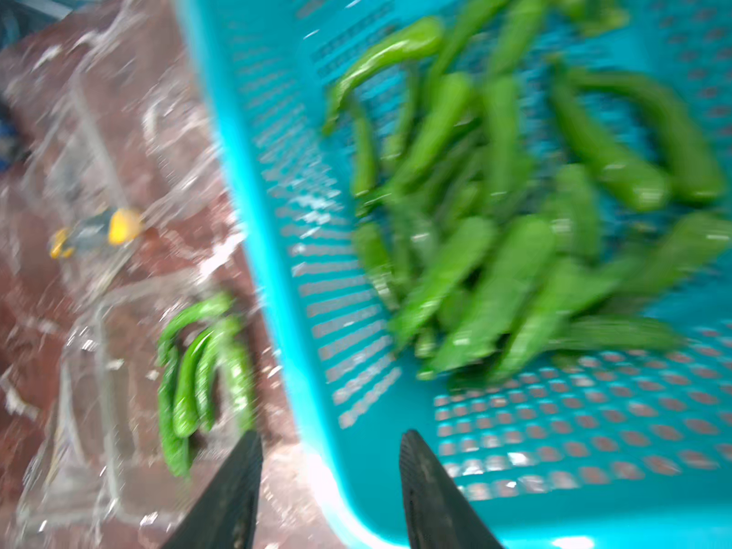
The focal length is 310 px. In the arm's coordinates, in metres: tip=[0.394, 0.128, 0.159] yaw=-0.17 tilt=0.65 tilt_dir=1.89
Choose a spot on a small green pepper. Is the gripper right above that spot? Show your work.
Small green pepper: pixel (462, 252)
Spot straight below the gripper: (383, 377)
Gap right in the image ≈ 0.045 m
Gap up in the image ≈ 0.067 m
Image right, in the arm's axes = (cos(yaw), sin(yaw)) = (cos(-0.17), sin(-0.17)) = (0.986, -0.169)
Image up, in the arm's axes = (-sin(yaw), cos(yaw)) = (0.169, 0.986)
Move = gap right × image right + gap up × image up = 0.045 × (0.986, -0.169) + 0.067 × (0.169, 0.986) = (0.056, 0.058) m
Target = tip + move = (0.394, 0.128) + (0.056, 0.058) = (0.450, 0.186) m
Distance to move = √(0.056² + 0.058²) = 0.081 m
Lined up (within 0.02 m)? 0.081 ≥ 0.02, so no
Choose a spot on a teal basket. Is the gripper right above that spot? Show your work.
Teal basket: pixel (621, 452)
Spot straight below the gripper: (383, 377)
Gap right in the image ≈ 0.101 m
Gap up in the image ≈ -0.014 m
Image right, in the arm's axes = (cos(yaw), sin(yaw)) = (cos(-0.17), sin(-0.17)) = (0.986, -0.169)
Image up, in the arm's axes = (-sin(yaw), cos(yaw)) = (0.169, 0.986)
Move = gap right × image right + gap up × image up = 0.101 × (0.986, -0.169) + (-0.014) × (0.169, 0.986) = (0.097, -0.031) m
Target = tip + move = (0.394, 0.128) + (0.097, -0.031) = (0.491, 0.097) m
Distance to move = √(0.097² + (-0.031)²) = 0.102 m
Lined up (within 0.02 m)? 0.102 ≥ 0.02, so no
